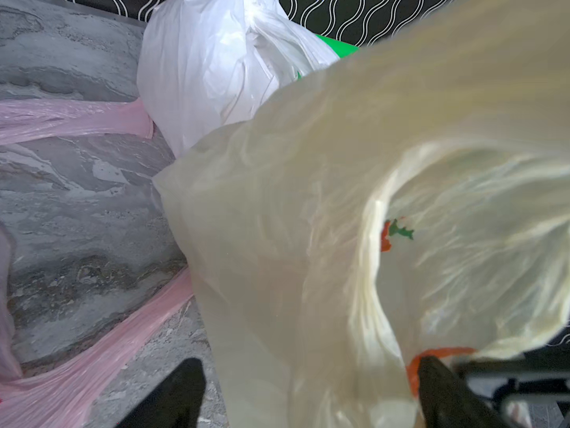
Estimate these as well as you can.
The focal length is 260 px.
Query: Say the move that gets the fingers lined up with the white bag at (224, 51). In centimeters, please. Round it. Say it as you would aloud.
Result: Seven centimetres left, eleven centimetres up.
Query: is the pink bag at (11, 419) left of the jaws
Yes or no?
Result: Yes.
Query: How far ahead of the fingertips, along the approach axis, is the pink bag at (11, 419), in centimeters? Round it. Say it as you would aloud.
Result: Five centimetres.
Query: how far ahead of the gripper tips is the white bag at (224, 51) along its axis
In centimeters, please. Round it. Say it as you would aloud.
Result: Eighteen centimetres.
